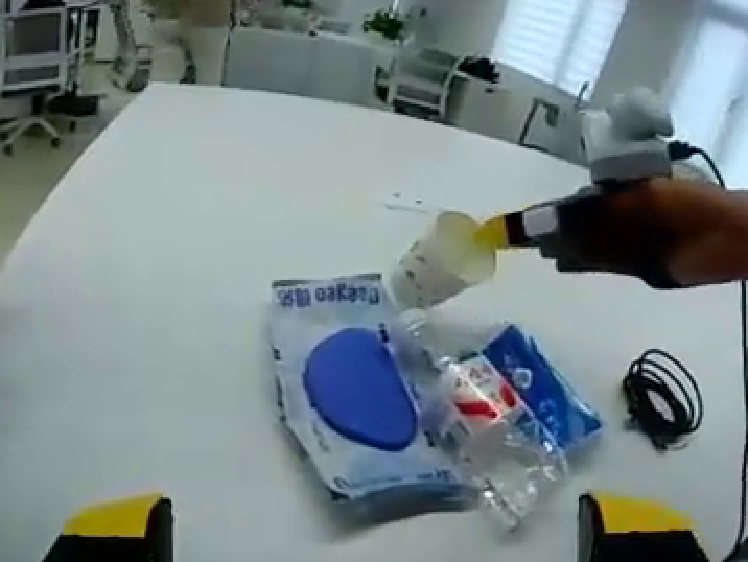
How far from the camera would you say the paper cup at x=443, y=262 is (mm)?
351 millimeters.
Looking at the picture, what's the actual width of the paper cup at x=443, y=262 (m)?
0.054 meters.
